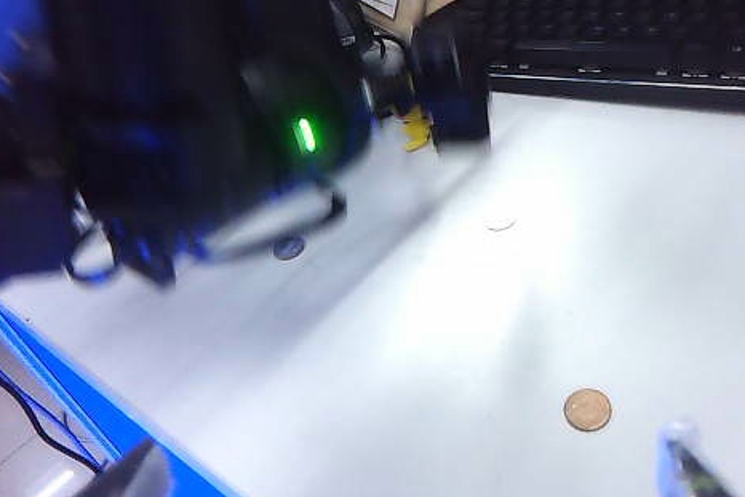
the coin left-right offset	right by 5 cm
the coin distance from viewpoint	32 cm
